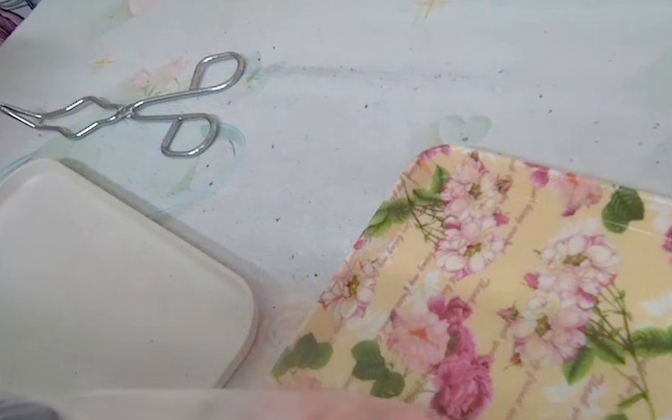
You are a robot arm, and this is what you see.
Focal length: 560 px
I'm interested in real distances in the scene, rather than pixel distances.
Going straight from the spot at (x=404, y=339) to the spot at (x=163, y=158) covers 260 millimeters.
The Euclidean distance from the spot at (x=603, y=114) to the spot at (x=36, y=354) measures 380 millimeters.
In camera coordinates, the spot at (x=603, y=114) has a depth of 322 millimeters.
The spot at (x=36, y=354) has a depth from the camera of 368 millimeters.
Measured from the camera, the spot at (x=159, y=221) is 407 millimeters away.
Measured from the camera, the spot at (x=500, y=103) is 356 millimeters away.
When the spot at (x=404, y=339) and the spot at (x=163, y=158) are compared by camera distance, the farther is the spot at (x=163, y=158).
